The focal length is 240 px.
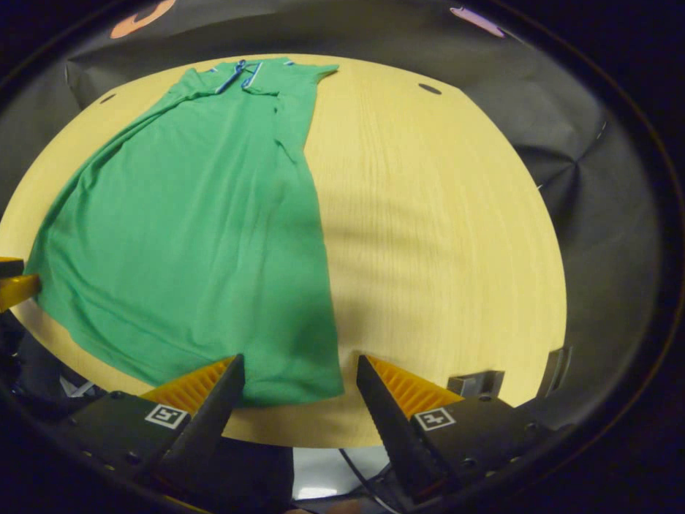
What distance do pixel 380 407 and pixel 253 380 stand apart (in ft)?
0.293

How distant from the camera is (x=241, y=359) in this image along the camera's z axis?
0.129 meters

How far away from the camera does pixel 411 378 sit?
4.46 inches

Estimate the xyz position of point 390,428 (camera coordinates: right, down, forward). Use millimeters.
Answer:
(28, 90, 79)

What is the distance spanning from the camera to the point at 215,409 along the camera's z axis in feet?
0.251

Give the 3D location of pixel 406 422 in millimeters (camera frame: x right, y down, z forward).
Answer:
(32, 79, 73)

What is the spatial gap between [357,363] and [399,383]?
0.050 metres

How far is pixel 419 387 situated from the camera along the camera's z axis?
0.103 metres

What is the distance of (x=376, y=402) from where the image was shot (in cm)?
10.4

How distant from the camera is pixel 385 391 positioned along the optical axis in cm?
10.1

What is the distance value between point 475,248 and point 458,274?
4.0 centimetres

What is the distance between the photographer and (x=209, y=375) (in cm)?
10.1

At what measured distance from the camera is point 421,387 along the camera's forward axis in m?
0.103

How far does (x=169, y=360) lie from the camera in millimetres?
119

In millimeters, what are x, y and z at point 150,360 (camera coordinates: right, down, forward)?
(-141, 91, 113)
